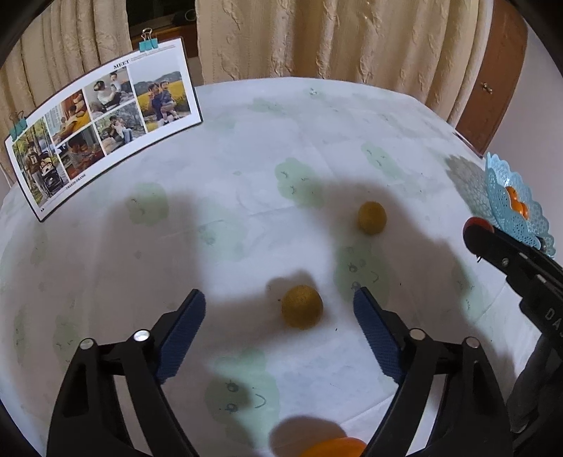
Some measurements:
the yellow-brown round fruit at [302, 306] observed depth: 12 cm
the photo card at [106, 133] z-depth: 19 cm
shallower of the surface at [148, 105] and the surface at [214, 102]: the surface at [148, 105]
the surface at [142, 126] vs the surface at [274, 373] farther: the surface at [142, 126]
